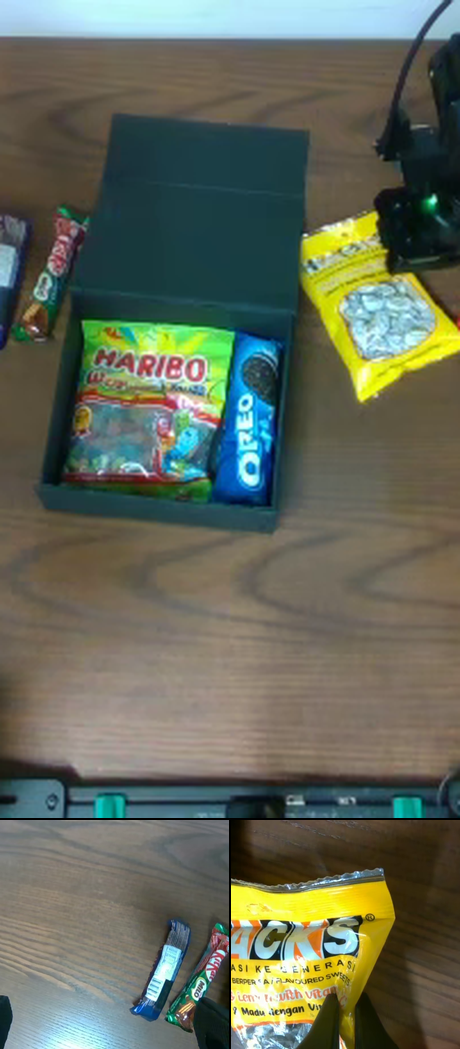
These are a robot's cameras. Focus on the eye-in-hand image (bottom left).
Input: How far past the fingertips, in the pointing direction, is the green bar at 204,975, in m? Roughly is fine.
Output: 0.13 m
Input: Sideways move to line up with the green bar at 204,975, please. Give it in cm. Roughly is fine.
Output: Right: 13 cm
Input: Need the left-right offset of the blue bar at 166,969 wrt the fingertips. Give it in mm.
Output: Right: 83 mm
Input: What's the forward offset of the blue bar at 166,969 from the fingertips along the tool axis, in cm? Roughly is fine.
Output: 14 cm
